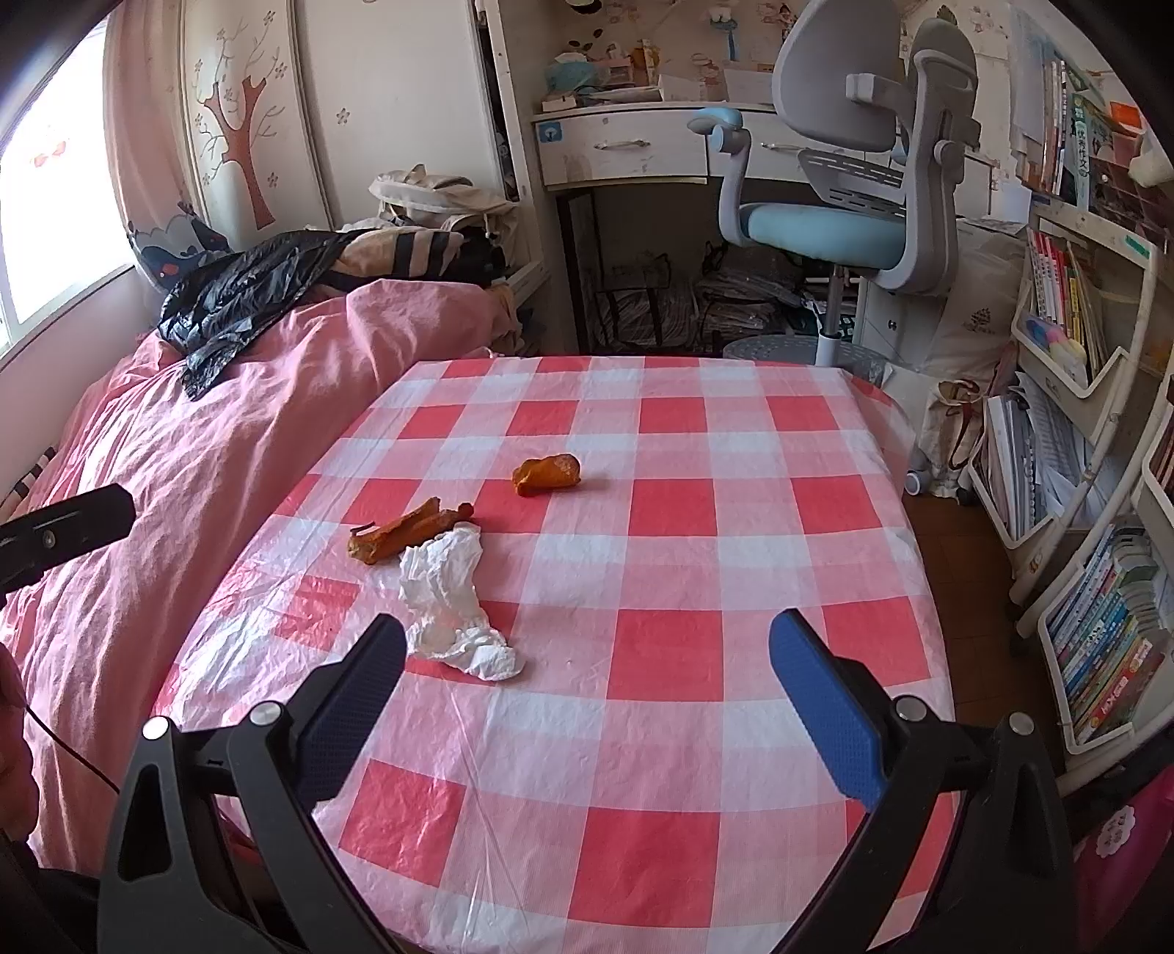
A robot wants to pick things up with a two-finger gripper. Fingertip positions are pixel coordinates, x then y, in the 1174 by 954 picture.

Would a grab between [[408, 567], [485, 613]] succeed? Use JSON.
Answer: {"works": false, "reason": "slips"}

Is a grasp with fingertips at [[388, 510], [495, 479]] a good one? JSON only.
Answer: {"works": false, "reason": "misses"}

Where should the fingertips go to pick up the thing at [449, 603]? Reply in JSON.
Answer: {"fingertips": [[392, 597], [500, 580]]}

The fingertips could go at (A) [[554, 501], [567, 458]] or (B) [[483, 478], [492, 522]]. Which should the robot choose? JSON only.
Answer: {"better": "A", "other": "misses"}

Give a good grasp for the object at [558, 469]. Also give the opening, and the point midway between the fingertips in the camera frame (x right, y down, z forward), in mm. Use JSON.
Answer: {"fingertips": [[492, 489], [605, 472]], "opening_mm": 82, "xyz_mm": [-27, -9, 318]}

